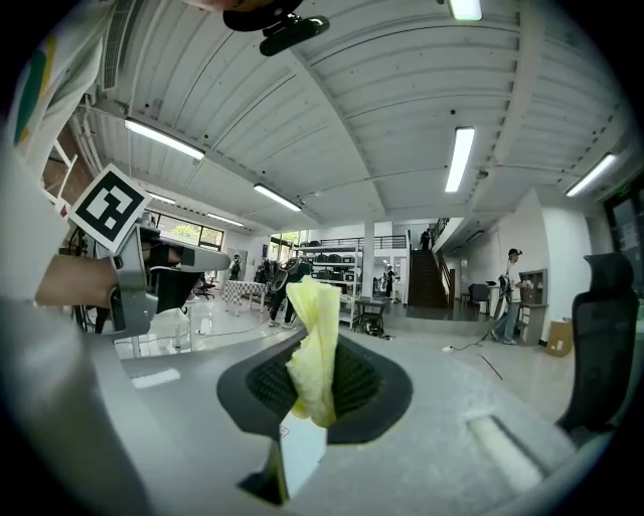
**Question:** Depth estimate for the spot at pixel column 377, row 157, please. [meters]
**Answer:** Its depth is about 1.9 m.

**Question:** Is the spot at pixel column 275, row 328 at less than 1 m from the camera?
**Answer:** no

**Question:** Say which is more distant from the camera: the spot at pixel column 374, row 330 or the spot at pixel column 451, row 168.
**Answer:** Looks like the spot at pixel column 374, row 330.

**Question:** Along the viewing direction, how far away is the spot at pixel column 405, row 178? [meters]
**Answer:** It's 2.3 m away.

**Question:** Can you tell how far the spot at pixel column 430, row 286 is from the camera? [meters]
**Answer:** 4.6 m.

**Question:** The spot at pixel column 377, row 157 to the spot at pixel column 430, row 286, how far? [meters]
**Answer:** Roughly 4.8 m in a straight line.

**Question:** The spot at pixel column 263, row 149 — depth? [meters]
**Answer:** Roughly 1.9 m from the viewpoint.

